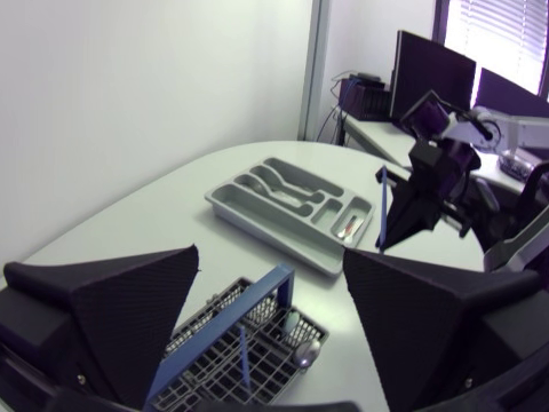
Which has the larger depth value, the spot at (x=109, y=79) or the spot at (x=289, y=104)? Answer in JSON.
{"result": "spot at (x=289, y=104)"}
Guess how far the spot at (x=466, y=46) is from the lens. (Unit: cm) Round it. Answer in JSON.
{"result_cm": 147}
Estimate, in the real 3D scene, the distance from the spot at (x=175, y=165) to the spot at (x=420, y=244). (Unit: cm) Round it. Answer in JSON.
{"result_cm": 78}
